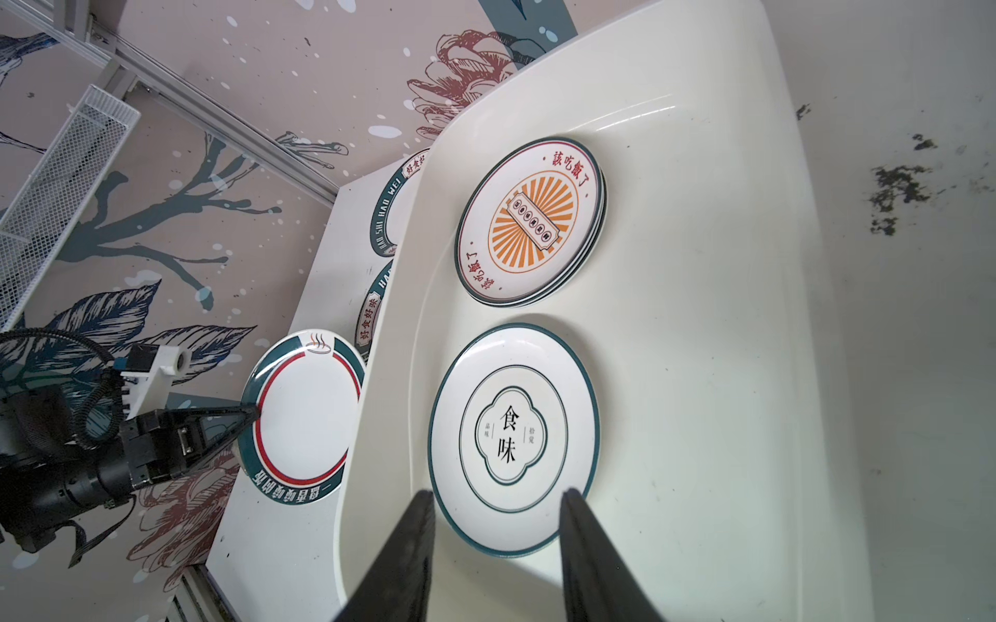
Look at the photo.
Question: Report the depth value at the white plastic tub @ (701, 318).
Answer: 26 centimeters

